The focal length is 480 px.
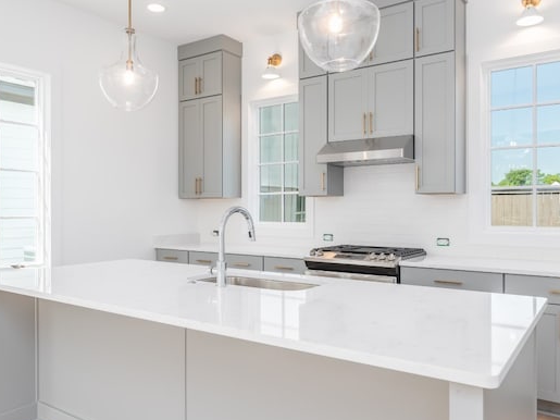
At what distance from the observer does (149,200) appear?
504 centimetres

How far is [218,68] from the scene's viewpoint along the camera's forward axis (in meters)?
4.99

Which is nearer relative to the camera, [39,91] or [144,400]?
[144,400]

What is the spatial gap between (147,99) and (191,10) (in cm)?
183

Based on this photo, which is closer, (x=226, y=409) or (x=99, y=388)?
(x=226, y=409)

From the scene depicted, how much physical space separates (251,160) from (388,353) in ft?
13.3

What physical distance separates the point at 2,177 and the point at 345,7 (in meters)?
3.14

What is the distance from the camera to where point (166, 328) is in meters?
2.30

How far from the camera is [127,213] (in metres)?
4.81

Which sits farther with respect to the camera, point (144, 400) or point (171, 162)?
point (171, 162)

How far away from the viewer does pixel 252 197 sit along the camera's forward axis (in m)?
5.19

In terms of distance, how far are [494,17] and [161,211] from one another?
358 cm

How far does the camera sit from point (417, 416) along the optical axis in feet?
5.33

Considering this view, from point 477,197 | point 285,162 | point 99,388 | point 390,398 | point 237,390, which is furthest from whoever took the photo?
point 285,162

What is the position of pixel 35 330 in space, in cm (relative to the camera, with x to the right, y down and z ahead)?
(-148, 73, 294)

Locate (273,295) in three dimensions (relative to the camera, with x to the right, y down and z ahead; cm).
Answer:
(-3, 36, 206)

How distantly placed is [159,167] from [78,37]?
4.76 ft

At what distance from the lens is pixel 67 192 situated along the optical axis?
4254 millimetres

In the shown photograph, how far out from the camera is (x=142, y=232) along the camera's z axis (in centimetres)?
496

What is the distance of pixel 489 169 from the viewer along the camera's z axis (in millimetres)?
3788

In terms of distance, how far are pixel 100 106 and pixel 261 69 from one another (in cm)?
164

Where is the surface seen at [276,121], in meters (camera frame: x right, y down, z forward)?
(-0.03, -0.93, 5.07)

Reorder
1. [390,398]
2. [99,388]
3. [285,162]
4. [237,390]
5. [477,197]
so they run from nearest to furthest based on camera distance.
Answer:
[390,398] < [237,390] < [99,388] < [477,197] < [285,162]
